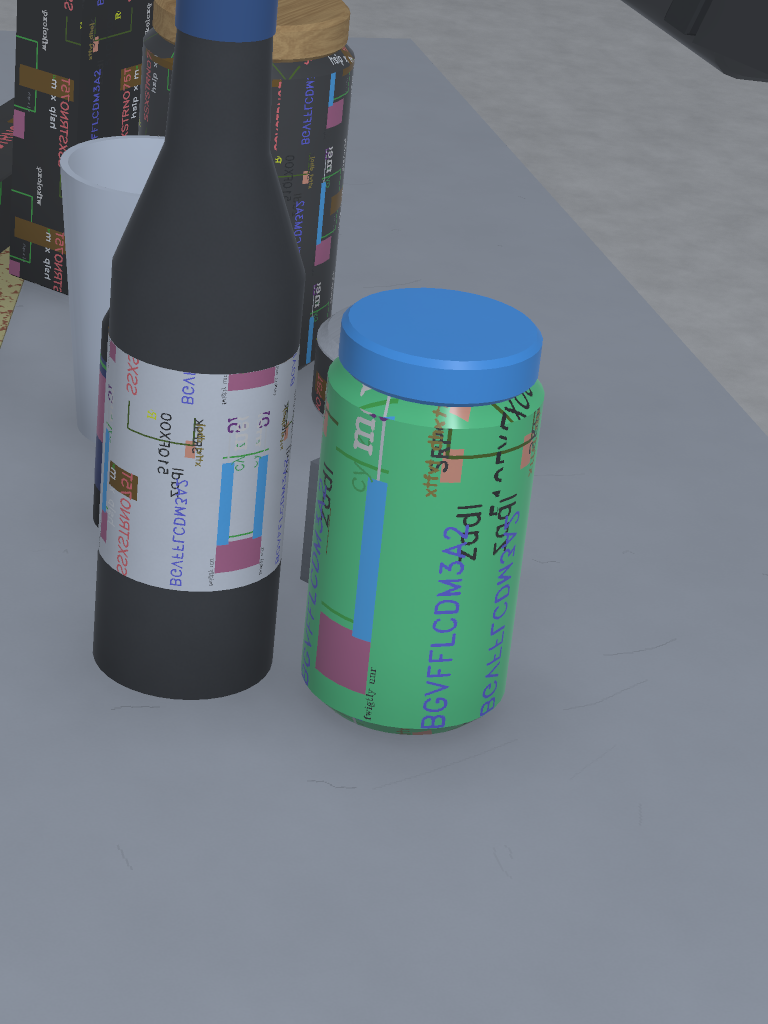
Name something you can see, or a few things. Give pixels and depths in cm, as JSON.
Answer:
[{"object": "jar", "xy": [422, 509], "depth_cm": 76.7}]

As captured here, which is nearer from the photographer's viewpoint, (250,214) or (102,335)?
(250,214)

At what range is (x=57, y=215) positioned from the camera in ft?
3.601

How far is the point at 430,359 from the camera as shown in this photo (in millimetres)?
751

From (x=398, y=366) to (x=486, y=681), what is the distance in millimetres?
115

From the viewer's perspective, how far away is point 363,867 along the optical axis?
2.432ft

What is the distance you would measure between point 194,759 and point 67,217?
25.5cm

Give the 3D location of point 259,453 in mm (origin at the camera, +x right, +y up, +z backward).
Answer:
(-39, 18, -786)

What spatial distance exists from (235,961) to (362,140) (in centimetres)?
73.0

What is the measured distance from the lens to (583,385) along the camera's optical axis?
1.079m

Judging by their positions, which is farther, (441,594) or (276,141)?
(276,141)

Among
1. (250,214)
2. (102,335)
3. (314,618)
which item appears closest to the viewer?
(250,214)

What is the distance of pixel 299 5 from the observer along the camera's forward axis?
39.83 inches

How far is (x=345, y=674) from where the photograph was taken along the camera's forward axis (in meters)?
0.801

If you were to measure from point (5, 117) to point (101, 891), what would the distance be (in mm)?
581

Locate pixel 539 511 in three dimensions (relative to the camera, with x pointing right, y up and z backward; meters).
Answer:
(0.059, 0.000, -0.965)

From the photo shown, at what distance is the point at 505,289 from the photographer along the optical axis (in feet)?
3.845

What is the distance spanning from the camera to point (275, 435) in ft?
2.588
